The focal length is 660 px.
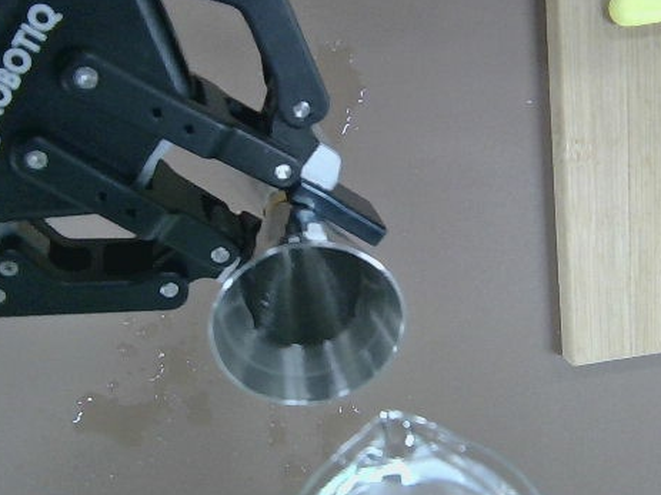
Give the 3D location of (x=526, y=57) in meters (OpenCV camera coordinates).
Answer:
(0.119, -0.115, 0.396)

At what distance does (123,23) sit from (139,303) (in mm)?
82

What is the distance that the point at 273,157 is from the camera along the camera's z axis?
0.190 metres

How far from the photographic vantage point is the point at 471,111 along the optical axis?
402 mm

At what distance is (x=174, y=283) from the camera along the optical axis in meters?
0.200

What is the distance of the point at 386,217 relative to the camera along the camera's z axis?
0.415m

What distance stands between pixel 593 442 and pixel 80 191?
0.411 meters

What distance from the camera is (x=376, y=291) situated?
172 millimetres

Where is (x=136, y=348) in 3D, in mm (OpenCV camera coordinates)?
(-124, 65, 426)

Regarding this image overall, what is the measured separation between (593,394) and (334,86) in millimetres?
274

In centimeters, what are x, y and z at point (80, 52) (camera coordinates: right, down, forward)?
(-6.0, -4.7, 16.0)

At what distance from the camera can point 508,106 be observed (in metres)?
0.402

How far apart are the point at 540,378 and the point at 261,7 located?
1.172 ft

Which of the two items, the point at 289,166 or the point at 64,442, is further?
the point at 64,442

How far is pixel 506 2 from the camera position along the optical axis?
15.22 inches

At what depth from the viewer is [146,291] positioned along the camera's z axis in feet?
0.655

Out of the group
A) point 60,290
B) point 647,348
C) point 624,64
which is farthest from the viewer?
point 647,348

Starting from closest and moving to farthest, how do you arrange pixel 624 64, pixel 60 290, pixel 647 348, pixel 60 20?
pixel 60 20 → pixel 60 290 → pixel 624 64 → pixel 647 348

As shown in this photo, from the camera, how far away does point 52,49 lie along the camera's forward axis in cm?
16.0

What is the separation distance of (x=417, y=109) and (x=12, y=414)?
32.2 cm

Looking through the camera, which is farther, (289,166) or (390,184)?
(390,184)

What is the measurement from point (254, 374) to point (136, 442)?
0.307m

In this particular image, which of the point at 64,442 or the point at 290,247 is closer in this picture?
the point at 290,247
